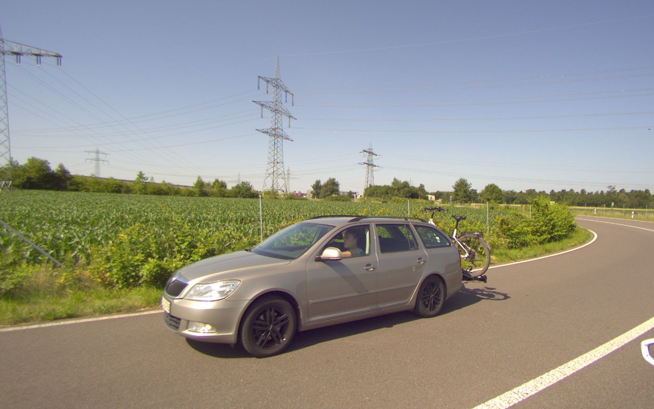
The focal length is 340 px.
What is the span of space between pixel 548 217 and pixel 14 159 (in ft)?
336

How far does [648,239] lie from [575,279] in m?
16.3

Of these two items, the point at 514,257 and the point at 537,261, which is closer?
the point at 537,261

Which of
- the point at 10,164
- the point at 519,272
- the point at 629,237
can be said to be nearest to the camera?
the point at 519,272

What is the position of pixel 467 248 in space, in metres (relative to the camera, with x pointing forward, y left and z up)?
(5.58, -2.31, -0.70)

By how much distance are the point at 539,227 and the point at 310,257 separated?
55.3 ft

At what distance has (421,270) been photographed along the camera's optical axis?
4.90m

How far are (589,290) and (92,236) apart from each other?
1259 cm

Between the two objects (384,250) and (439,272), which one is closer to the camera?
(384,250)

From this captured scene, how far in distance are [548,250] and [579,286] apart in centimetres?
791

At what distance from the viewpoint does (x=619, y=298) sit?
6012mm

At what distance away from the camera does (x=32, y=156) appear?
79.5 meters

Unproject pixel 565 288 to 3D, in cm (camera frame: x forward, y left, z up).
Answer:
(675, -474, -160)

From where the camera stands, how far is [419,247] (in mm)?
5009

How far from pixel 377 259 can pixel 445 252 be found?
4.88 feet

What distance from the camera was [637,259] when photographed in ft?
35.9

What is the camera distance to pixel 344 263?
164 inches

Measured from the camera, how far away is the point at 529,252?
1289 cm

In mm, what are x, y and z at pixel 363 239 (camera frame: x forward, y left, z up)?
(4436, -477, -442)

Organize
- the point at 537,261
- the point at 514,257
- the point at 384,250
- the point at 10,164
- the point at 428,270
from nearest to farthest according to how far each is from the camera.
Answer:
the point at 384,250 → the point at 428,270 → the point at 537,261 → the point at 514,257 → the point at 10,164

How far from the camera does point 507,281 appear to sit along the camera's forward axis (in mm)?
7519

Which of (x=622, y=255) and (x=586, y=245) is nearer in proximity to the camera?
(x=622, y=255)

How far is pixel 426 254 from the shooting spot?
500 cm
